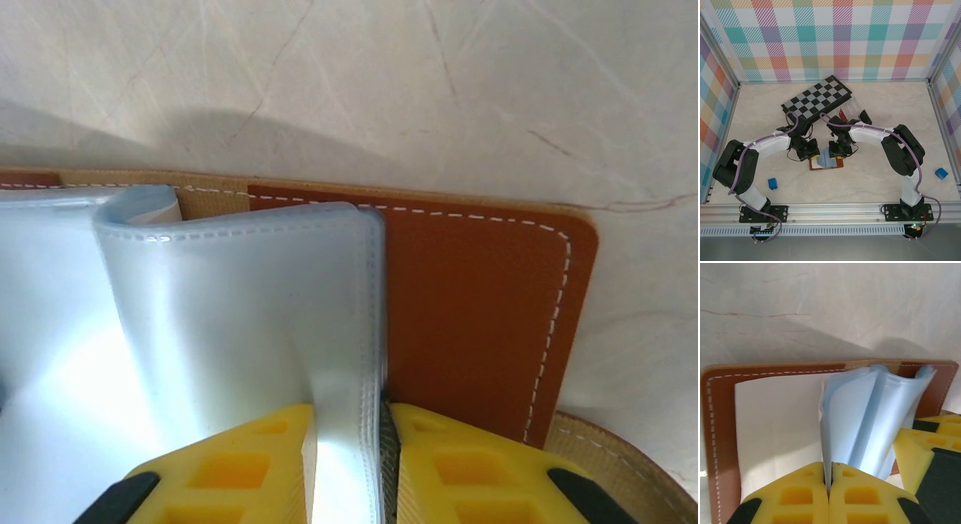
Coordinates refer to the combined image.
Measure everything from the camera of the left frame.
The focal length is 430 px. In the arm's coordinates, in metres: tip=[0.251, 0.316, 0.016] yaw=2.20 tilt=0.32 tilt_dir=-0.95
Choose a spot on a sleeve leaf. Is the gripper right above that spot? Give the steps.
Sleeve leaf: pixel (240, 316)
Spot straight below the gripper: (351, 425)
Offset right in the picture ≈ -0.018 m
Offset up in the picture ≈ 0.030 m
Picture right, in the arm's axes = (cos(yaw), sin(yaw)) = (cos(2.20), sin(2.20)) = (-0.589, 0.808)
Picture up, in the arm's axes = (-sin(yaw), cos(yaw)) = (-0.808, -0.589)
Move = offset right × picture right + offset up × picture up = -0.018 × (-0.589, 0.808) + 0.030 × (-0.808, -0.589) = (-0.014, -0.032) m
New position = tip + move = (0.251, 0.316) + (-0.014, -0.032) = (0.237, 0.284) m
Distance to move = √((-0.014)² + (-0.032)²) = 0.035 m
Lined up (within 0.02 m)? 0.035 ≥ 0.02, so no
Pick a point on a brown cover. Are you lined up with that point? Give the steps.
Brown cover: pixel (481, 316)
Spot straight below the gripper: (351, 425)
Offset right in the picture ≈ 0.024 m
Offset up in the picture ≈ 0.032 m
Picture right, in the arm's axes = (cos(yaw), sin(yaw)) = (cos(2.20), sin(2.20)) = (-0.589, 0.808)
Picture up, in the arm's axes = (-sin(yaw), cos(yaw)) = (-0.808, -0.589)
Move = offset right × picture right + offset up × picture up = 0.024 × (-0.589, 0.808) + 0.032 × (-0.808, -0.589) = (-0.040, 0.001) m
New position = tip + move = (0.251, 0.316) + (-0.040, 0.001) = (0.211, 0.317) m
Distance to move = √((-0.040)² + 0.001²) = 0.040 m
Lined up (within 0.02 m)? 0.040 ≥ 0.02, so no
